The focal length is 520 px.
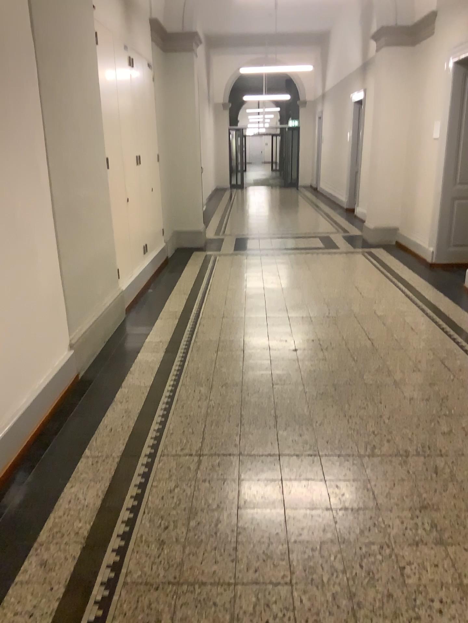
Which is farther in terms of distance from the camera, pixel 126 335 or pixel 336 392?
pixel 126 335

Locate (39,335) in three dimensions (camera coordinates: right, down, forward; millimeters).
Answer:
(-1107, 178, 2959)

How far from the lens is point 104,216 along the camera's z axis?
14.3ft

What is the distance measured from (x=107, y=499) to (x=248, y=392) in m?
1.28

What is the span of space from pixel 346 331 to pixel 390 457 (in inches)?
75.0

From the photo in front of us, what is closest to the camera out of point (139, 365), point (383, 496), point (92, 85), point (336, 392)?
point (383, 496)

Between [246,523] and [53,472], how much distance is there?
1006 millimetres

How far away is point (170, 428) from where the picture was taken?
294 centimetres

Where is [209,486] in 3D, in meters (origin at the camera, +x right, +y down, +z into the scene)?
(-0.11, 0.85, 2.41)

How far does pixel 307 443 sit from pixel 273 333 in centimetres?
174

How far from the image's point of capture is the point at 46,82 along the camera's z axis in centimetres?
310

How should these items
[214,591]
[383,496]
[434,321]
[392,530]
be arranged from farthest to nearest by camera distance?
[434,321], [383,496], [392,530], [214,591]

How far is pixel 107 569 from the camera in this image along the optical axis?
193 cm

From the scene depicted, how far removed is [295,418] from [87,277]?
1.95 m

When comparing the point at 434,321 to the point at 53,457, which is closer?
the point at 53,457

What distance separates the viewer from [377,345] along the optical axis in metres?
4.10

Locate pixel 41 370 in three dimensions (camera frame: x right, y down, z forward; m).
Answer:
(-1.09, 0.37, 2.96)

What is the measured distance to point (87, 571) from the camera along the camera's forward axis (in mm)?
1926

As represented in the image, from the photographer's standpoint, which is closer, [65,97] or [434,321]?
[65,97]

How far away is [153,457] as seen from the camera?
104 inches

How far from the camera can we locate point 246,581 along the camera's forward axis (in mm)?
1867

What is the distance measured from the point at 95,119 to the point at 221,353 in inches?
83.3

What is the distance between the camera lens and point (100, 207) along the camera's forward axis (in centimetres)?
423
